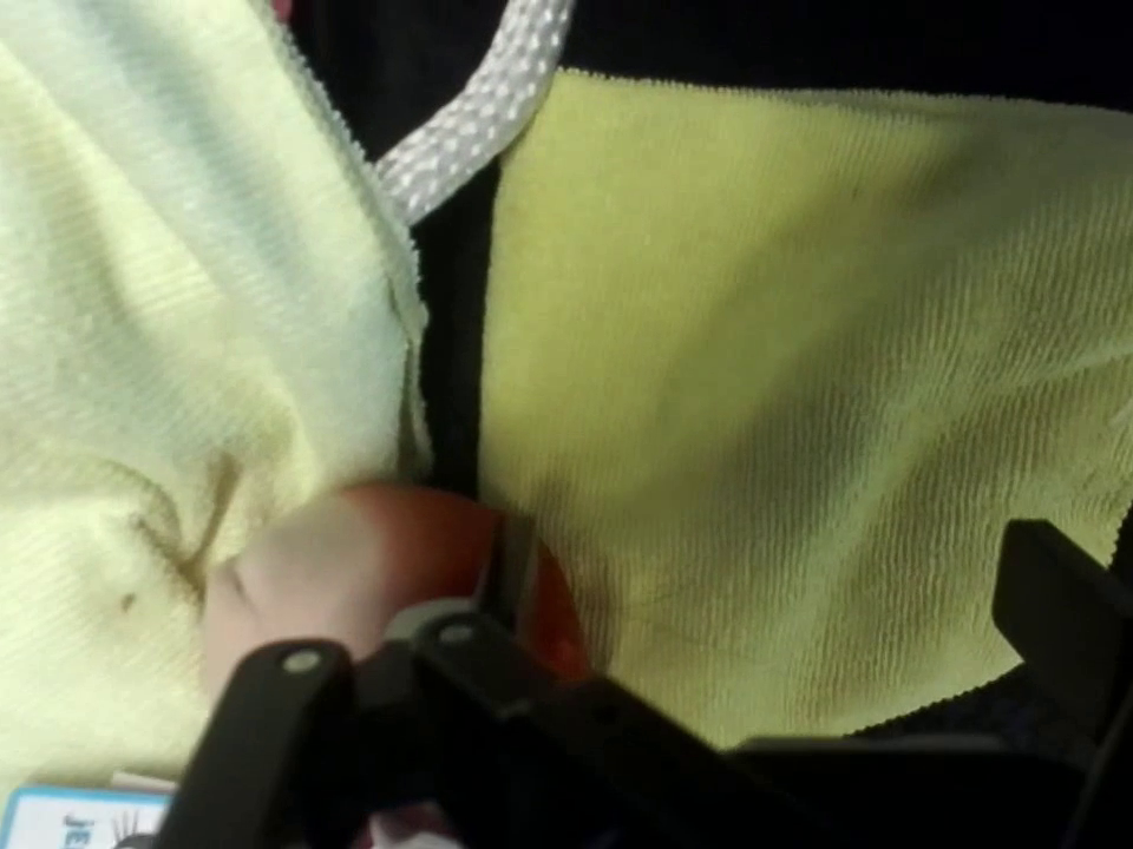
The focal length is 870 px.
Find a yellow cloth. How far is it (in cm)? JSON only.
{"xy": [879, 310], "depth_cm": 18.8}
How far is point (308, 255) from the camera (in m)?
0.16
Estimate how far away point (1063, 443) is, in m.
0.19
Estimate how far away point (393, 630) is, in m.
0.14
